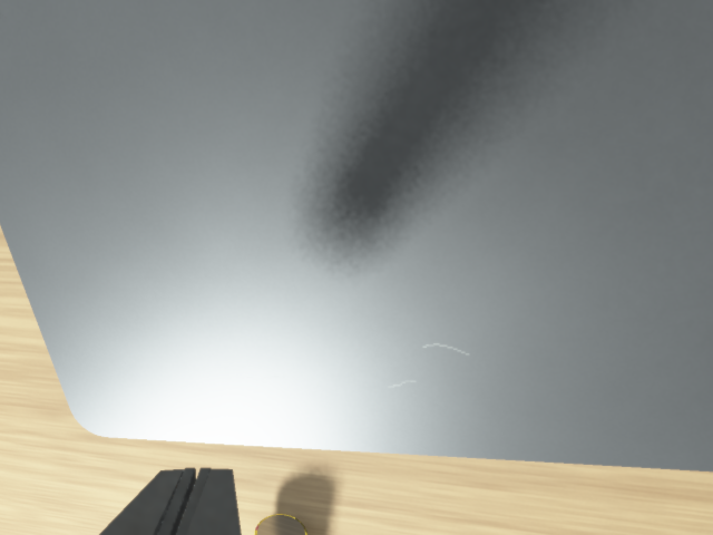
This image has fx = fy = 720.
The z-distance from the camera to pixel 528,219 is 144 millimeters.
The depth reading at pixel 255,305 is 169 millimeters.
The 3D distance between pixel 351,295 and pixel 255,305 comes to 24 millimeters.
